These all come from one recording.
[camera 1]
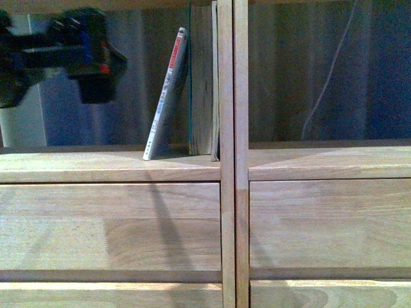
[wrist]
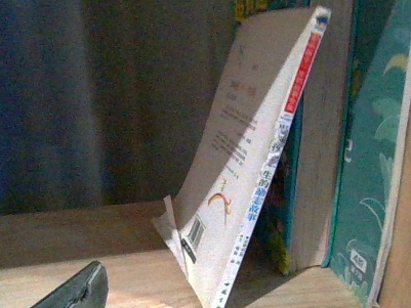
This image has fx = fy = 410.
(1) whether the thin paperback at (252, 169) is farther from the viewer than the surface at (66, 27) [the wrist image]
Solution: No
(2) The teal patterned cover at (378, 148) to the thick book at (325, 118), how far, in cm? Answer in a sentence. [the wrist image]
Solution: The estimated distance from the thick book at (325, 118) to the teal patterned cover at (378, 148) is 5 centimeters.
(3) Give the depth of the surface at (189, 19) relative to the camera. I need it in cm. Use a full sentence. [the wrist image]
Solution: The camera's distance to the surface at (189, 19) comes out to 51 centimeters.
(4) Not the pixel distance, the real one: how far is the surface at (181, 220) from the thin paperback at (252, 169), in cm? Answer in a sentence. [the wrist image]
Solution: A straight line from the surface at (181, 220) to the thin paperback at (252, 169) would be 12 centimeters long.
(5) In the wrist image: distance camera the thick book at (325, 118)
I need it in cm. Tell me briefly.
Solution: The thick book at (325, 118) sits 29 centimeters from the camera.
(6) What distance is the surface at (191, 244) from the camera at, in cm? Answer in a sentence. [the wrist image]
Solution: From the lens, the surface at (191, 244) is about 33 centimeters away.
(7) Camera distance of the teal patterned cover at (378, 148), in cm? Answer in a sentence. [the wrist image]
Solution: Along the camera's viewing axis, the teal patterned cover at (378, 148) is 25 centimeters out.
